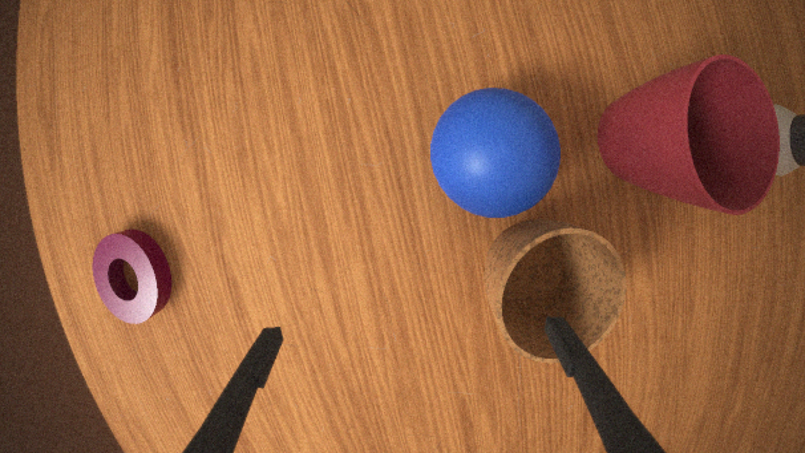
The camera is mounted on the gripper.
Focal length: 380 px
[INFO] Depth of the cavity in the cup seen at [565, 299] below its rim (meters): 0.063
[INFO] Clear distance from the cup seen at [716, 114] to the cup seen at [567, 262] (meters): 0.041
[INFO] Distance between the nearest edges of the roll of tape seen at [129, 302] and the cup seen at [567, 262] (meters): 0.213
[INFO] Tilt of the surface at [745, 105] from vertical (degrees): 2
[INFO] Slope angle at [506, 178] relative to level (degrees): 22
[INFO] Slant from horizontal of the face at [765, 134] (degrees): 89
